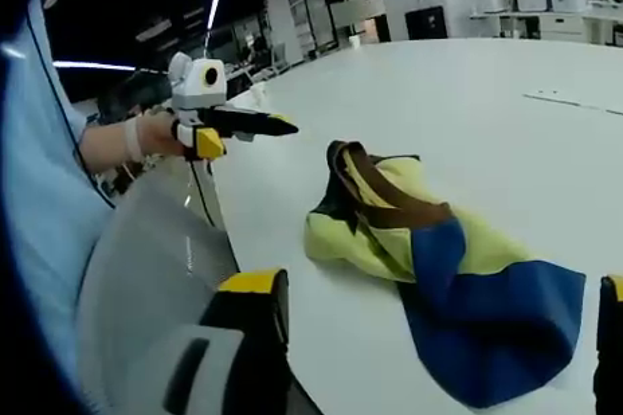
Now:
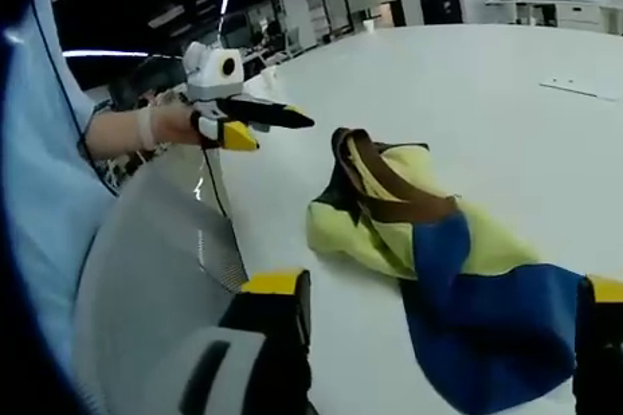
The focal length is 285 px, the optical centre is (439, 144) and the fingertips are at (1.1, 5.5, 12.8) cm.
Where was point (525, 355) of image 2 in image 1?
[523, 346]
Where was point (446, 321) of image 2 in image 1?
[445, 319]
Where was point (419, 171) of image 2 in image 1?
[412, 180]
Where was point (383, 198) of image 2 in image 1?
[378, 205]
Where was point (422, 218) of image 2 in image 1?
[418, 223]
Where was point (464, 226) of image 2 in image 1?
[459, 230]
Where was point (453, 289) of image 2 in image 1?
[451, 289]
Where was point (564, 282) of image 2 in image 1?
[555, 276]
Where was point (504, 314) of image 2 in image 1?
[500, 308]
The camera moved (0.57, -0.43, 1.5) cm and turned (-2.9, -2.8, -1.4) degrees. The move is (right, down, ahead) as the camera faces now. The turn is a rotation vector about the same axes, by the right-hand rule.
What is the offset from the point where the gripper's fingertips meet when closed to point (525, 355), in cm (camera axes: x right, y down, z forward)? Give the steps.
In image 1: (523, 346)
Lens distortion: too large to triangulate
Depth by eye ~ 13.5 cm
Right of the camera ~ 5.3 cm
Down from the camera ~ 13.0 cm
From the fingertips = (right, down, depth) - fingertips = (5.3, 13.0, 13.5) - (1.1, 5.5, 12.8) = (4.2, 7.5, 0.7) cm
Between the fingers? no
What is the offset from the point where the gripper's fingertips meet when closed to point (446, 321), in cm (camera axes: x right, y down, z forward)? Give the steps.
In image 1: (445, 319)
Lens distortion: large, but it has little effect on this depth
Without the rotation = (445, 319) rotated by (2.9, 2.8, 1.4) degrees = (455, 300)
Shift in y = 300 - 321 = -21 px
Pixels from centre = 300 - 144 = 156 px
Depth = (focal length * move down - pixels from centre * move ahead) / shift = (285 * (-0.43) - 156 * 1.5) / (-21) = (-122.55 - 234) / (-21) = -356.55 / (-21) = 17.0 cm
Right of the camera ~ 0.5 cm
Down from the camera ~ 12.2 cm
From the fingertips = (right, down, depth) - fingertips = (0.5, 12.2, 17.0) - (1.1, 5.5, 12.8) = (-0.6, 6.7, 4.2) cm
Between the fingers? no
